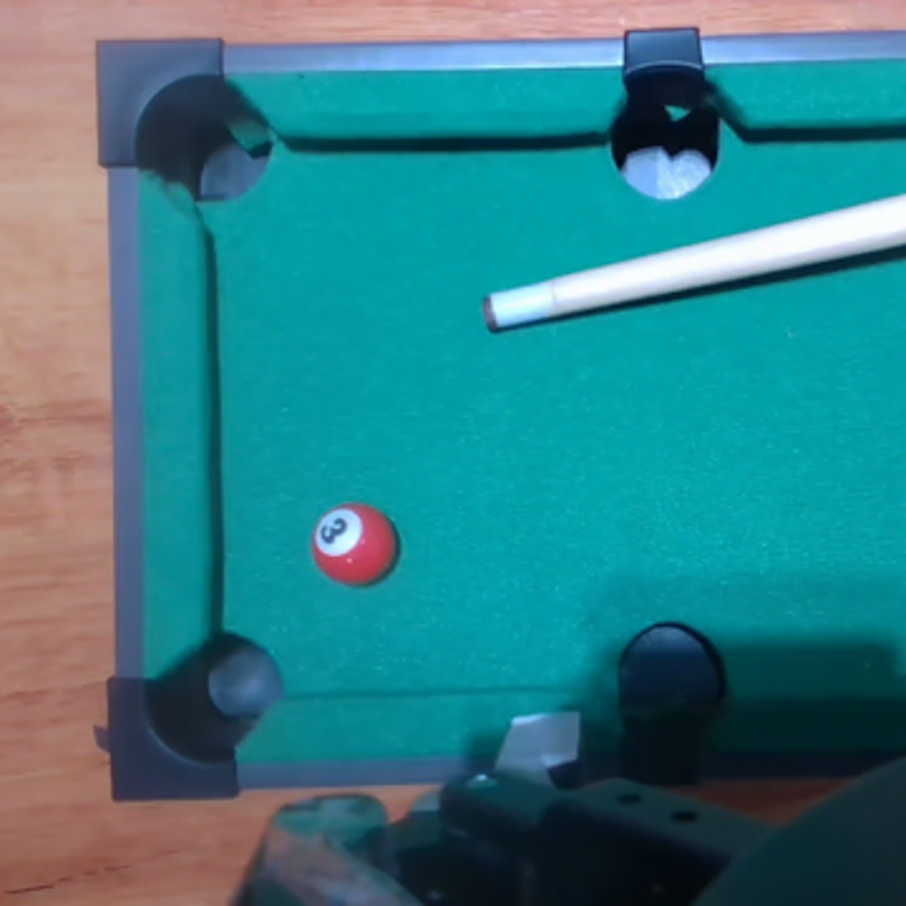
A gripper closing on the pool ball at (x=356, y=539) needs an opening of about 2.6 cm.
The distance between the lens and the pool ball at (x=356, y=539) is 34.8 cm.
